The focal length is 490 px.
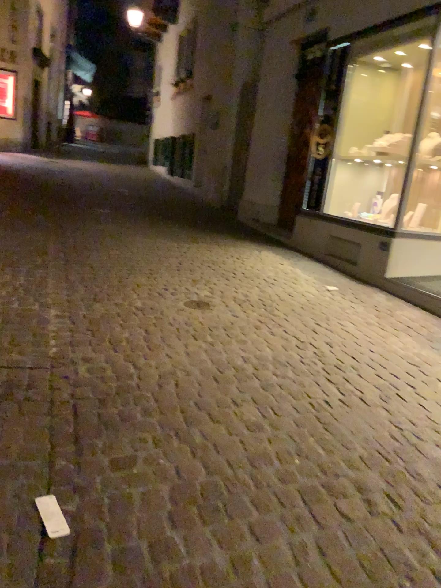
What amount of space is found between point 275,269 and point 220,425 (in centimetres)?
279

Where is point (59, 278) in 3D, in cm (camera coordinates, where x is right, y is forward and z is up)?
(-124, 379, 7)

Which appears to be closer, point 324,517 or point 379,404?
point 324,517

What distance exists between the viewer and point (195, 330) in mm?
3094

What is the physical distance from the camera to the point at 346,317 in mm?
3627

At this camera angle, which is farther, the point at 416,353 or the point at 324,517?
the point at 416,353

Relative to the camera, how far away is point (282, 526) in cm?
161

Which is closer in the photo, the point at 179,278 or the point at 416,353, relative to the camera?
the point at 416,353

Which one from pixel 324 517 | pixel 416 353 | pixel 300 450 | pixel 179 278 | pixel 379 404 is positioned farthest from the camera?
pixel 179 278

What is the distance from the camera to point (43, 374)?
7.82 ft

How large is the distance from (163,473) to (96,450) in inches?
11.4

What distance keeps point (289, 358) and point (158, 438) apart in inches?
42.9

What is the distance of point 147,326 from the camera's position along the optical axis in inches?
121

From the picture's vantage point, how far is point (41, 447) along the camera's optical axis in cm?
188

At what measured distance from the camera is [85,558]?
4.77 ft

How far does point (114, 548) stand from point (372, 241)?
373 cm

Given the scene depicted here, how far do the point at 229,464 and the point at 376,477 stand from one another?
1.85ft

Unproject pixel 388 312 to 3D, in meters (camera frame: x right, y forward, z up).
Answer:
(1.32, 3.83, -0.19)

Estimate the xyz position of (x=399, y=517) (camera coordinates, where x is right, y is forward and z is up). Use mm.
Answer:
(621, 1688, -791)

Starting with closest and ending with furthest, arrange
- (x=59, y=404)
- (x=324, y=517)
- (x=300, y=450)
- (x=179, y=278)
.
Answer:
(x=324, y=517) → (x=300, y=450) → (x=59, y=404) → (x=179, y=278)

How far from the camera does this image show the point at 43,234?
4.99m

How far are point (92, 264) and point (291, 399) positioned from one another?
246cm

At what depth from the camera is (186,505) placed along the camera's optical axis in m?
1.67
